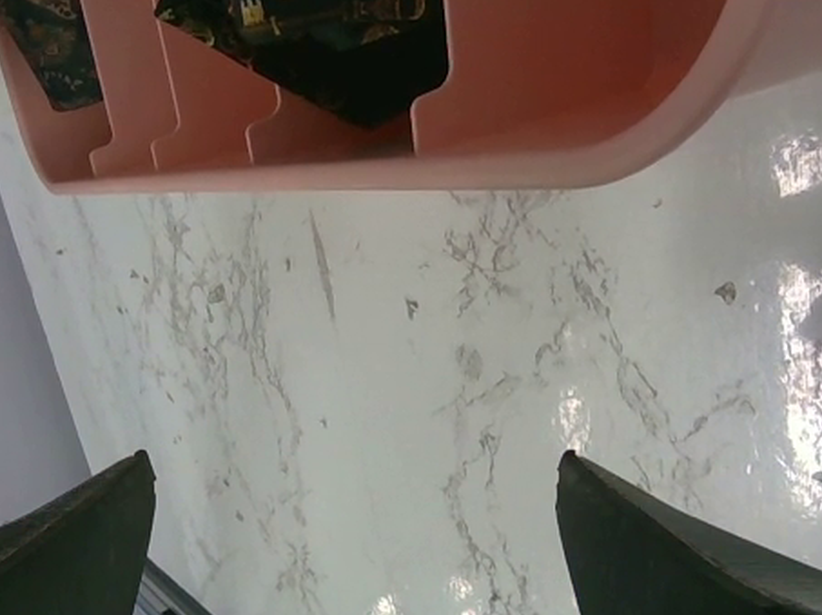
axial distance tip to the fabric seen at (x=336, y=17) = 4.0 centimetres.
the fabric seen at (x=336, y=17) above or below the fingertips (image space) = Above.
